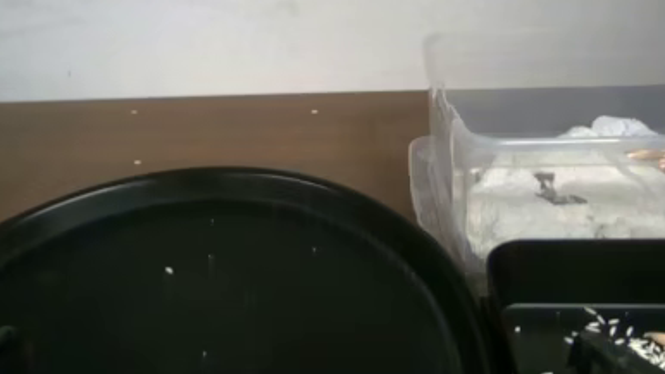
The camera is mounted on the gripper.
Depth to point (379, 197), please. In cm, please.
Depth: 44.7 cm.
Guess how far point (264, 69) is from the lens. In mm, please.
619 mm or so.
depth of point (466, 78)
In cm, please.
About 46.3 cm from the camera.
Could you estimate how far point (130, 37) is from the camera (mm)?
603 mm from the camera.
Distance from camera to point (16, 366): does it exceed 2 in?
yes
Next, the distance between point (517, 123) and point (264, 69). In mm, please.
Straight line: 276 mm.
